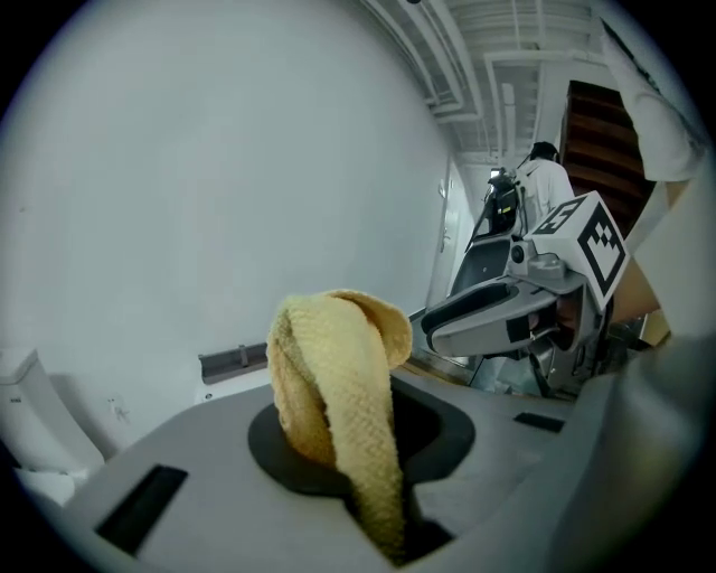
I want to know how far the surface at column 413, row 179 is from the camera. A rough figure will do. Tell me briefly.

Looks like 116 cm.

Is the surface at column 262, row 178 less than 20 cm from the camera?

no

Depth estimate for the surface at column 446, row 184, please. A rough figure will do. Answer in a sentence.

It's roughly 173 cm from the lens.

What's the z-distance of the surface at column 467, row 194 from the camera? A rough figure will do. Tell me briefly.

About 257 cm from the camera.

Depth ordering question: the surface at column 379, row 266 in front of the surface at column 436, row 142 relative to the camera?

yes

